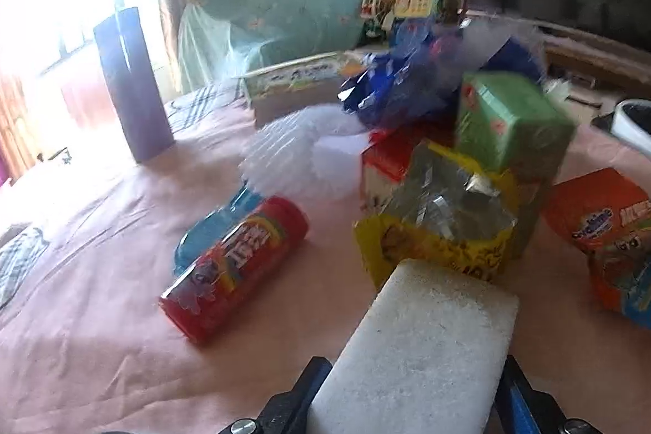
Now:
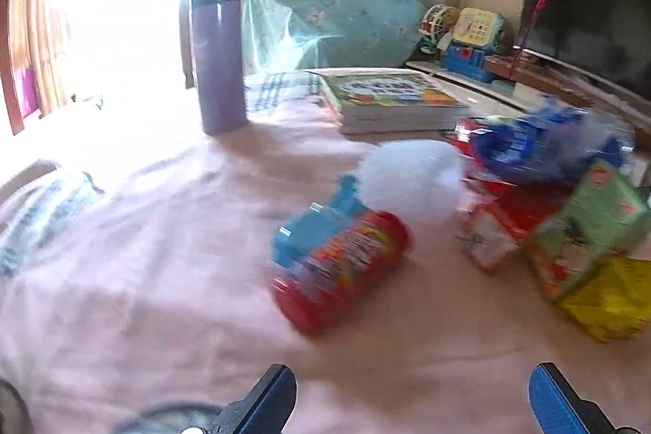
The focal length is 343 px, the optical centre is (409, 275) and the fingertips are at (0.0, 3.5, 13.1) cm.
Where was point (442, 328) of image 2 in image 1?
[337, 313]
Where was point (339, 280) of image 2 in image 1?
[217, 282]
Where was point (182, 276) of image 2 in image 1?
[103, 308]
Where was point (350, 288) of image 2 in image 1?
[229, 288]
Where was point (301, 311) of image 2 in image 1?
[182, 323]
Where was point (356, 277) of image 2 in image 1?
[235, 274]
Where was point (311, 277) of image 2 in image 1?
[188, 284]
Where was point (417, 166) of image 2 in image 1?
[289, 137]
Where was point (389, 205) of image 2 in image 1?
[276, 188]
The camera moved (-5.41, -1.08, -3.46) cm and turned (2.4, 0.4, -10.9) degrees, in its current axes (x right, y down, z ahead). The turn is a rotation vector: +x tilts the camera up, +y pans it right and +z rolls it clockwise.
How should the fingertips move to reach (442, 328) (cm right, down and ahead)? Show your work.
Same point in image 1: (337, 313)
Lens distortion: small
Corrected for the turn = (337, 313) rotated by (-2.4, -0.4, 10.9) degrees = (327, 313)
Shift in x = 327 − 442 = -115 px
Pixels from centre = 327 − 409 = -82 px
Depth = (focal length × move right − pixels from centre × move ahead) / shift = (343 × (-5.41) − (-82) × (-3.46)) / (-115) = (-1855.63 − 283.72) / (-115) = -2139.35 / (-115) = 18.6 cm
Right of the camera = (x − centre x) × depth / focal length = (442 − 409) × 18.6 / 343 = 1.8 cm
Down from the camera = (y − centre y) × depth / focal length = (328 − 275) × 18.6 / 343 = 2.9 cm
From the fingertips = (right, down, depth) − fingertips = (1.8, 2.9, 18.6) − (0.0, 3.5, 13.1) = (1.8, -0.6, 5.5) cm
Would closing now pinch that exact spot? no
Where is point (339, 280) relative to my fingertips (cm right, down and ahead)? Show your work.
Same point in image 1: (217, 282)
Lens distortion: too large to triangulate
Estimated depth ≈ 17.9 cm
Right of the camera = (x − centre x) × depth / focal length = (339 − 409) × 17.9 / 343 = -3.7 cm
Down from the camera = (y − centre y) × depth / focal length = (280 − 275) × 17.9 / 343 = 0.3 cm
From the fingertips = (right, down, depth) − fingertips = (-3.7, 0.3, 17.9) − (0.0, 3.5, 13.1) = (-3.7, -3.2, 4.8) cm
Would closing now pinch that exact spot? no
